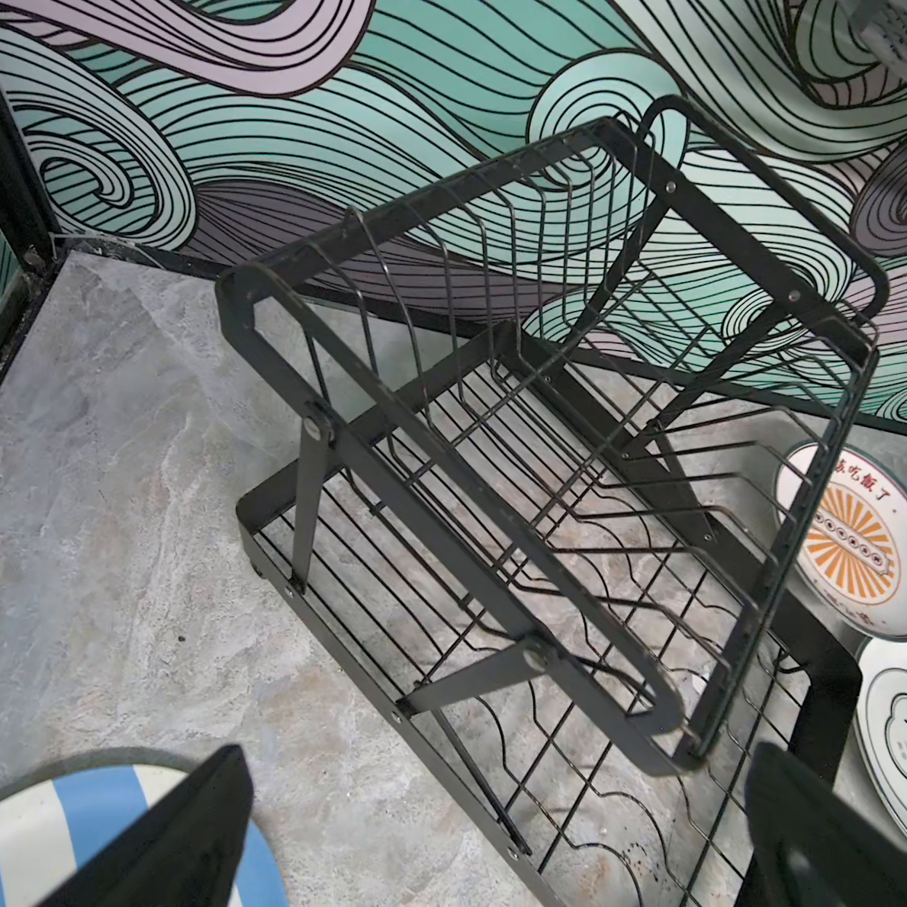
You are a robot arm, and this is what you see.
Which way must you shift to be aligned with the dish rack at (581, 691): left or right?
right
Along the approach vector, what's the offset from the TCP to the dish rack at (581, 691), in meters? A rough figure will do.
0.04
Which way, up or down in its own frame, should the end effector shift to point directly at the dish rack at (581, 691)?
down
